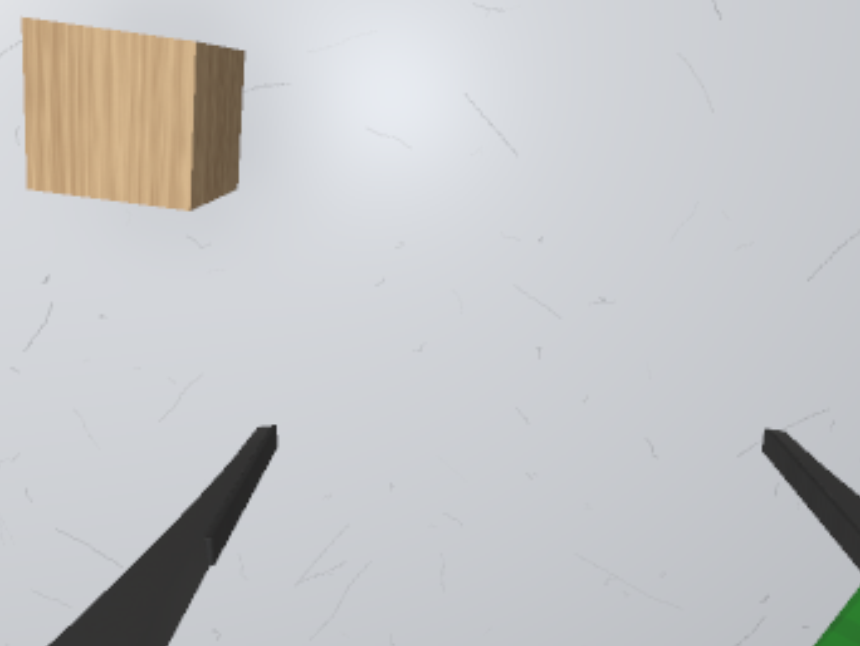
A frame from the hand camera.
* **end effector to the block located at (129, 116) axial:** 6.8 centimeters
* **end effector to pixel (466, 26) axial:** 11.5 centimeters
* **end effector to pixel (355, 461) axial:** 11.5 centimeters
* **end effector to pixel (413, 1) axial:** 11.5 centimeters
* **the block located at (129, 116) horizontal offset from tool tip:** left 10.1 centimeters
